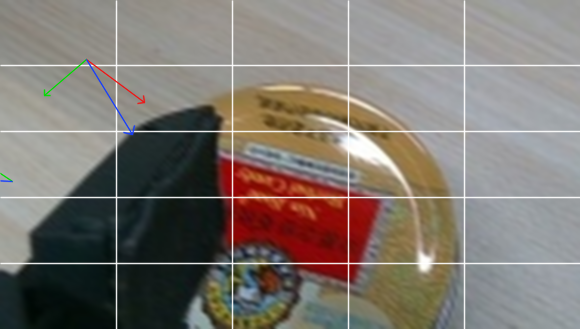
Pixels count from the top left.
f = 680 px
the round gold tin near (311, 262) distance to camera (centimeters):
13
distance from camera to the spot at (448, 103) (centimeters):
17
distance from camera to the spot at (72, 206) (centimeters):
7
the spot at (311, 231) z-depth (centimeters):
13
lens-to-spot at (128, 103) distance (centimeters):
18
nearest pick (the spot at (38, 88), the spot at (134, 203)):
spot at (134, 203)
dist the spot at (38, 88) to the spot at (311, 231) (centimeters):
9
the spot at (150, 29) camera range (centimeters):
19
